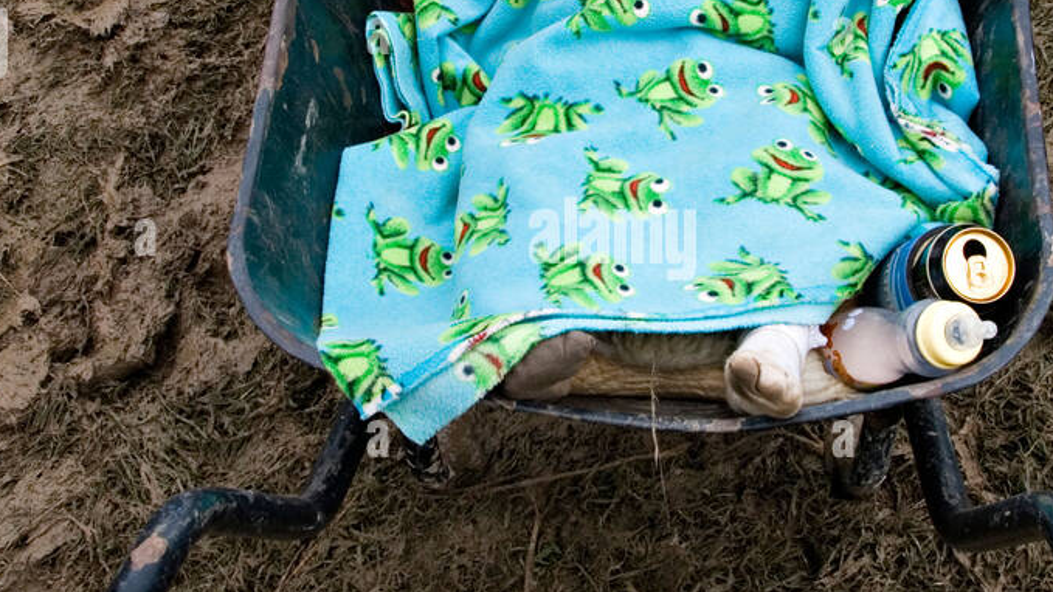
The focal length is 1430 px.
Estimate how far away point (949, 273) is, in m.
1.52
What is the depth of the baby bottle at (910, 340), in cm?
151.6
